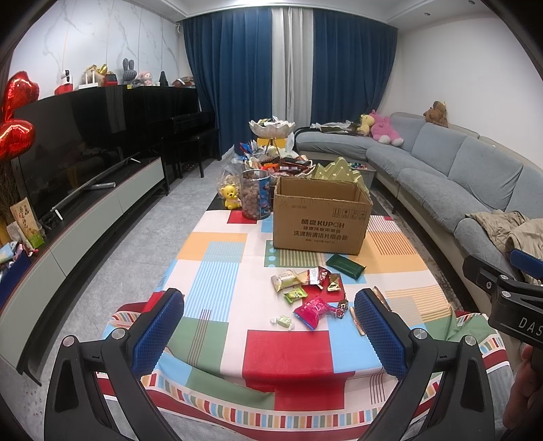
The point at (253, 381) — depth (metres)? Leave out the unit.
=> 0.285
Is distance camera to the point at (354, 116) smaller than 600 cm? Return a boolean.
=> true
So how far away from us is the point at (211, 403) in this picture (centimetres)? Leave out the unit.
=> 23.9
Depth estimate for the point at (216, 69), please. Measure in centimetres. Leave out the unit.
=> 215.0
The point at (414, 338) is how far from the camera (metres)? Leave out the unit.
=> 0.061
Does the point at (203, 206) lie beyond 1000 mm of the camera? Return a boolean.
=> true
